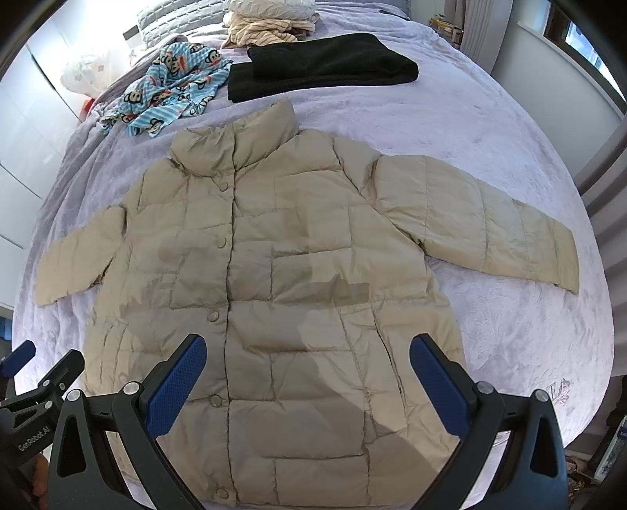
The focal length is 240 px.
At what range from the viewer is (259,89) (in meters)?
0.457

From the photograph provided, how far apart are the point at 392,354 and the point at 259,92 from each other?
0.589m

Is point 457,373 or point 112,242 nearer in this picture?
point 457,373

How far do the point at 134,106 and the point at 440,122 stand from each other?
2.685 ft

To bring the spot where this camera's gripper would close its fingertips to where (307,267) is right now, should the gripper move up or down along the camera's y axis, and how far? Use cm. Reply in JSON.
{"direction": "up", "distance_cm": 3.4}

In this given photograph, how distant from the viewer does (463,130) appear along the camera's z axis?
0.387m

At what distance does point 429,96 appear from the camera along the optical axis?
0.435 meters

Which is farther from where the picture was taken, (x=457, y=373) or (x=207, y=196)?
(x=207, y=196)

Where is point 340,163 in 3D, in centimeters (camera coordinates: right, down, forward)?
(5.0, -15.1, 33.5)

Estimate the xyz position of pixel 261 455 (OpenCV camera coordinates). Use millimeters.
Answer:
(-50, 208, 201)

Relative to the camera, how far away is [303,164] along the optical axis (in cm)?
33.6

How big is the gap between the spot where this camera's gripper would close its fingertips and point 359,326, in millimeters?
147

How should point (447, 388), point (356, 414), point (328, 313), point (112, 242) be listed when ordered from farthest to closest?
1. point (112, 242)
2. point (328, 313)
3. point (356, 414)
4. point (447, 388)

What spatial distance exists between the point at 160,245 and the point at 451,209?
428 mm

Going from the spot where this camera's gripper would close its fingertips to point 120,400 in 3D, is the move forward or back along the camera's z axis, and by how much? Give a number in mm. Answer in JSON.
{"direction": "back", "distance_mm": 74}

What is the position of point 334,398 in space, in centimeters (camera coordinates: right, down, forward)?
(2.9, 14.0, 22.7)

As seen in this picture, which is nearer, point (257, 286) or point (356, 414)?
point (356, 414)

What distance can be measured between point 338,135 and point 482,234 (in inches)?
11.71

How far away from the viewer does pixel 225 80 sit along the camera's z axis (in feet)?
1.752

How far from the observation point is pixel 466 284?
10.97 inches

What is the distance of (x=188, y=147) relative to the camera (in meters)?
0.351

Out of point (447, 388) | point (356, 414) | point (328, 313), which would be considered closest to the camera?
point (447, 388)

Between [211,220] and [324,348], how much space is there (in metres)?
0.231

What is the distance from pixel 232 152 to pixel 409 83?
499 millimetres

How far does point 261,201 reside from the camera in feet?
1.075

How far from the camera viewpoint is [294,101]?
442 millimetres

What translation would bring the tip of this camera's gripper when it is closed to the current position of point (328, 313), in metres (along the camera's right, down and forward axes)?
(0.024, 0.018, 0.142)
